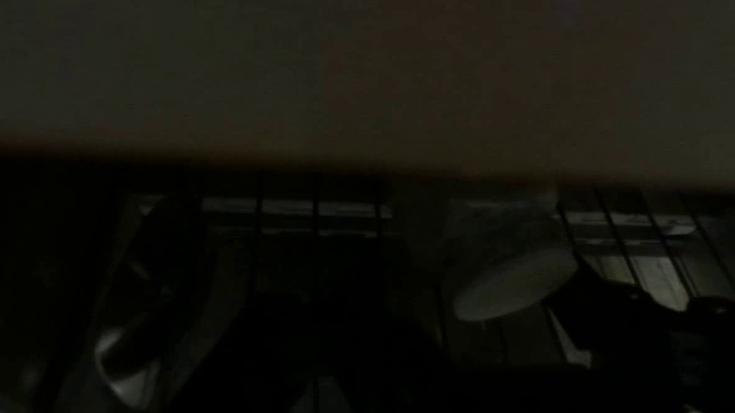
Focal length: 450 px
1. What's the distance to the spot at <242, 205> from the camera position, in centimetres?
18.8 centimetres
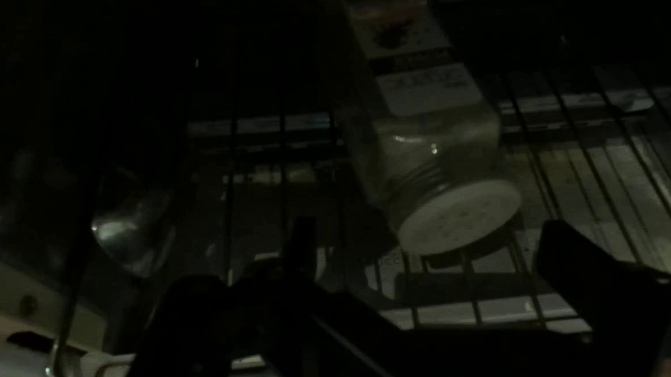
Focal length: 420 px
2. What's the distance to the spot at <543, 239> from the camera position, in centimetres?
15.7 centimetres
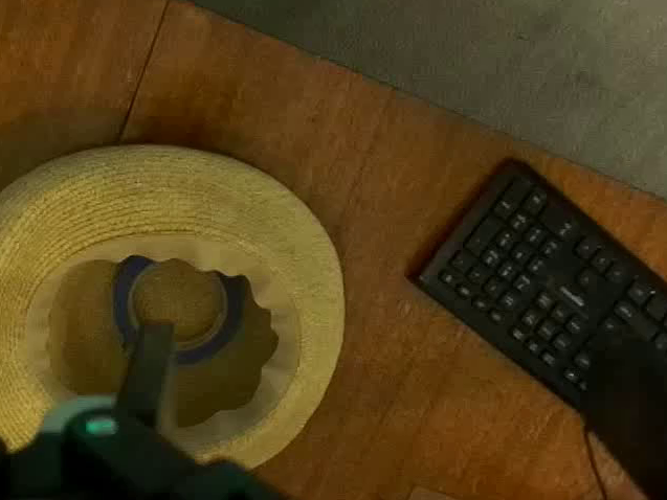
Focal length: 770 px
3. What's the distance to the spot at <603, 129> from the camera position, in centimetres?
152.1 centimetres
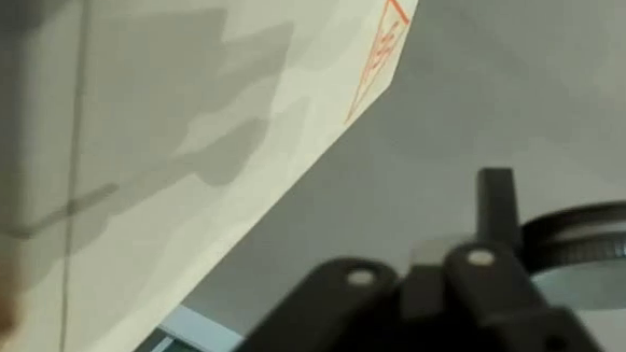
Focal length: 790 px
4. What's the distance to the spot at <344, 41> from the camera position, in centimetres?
24.4 centimetres
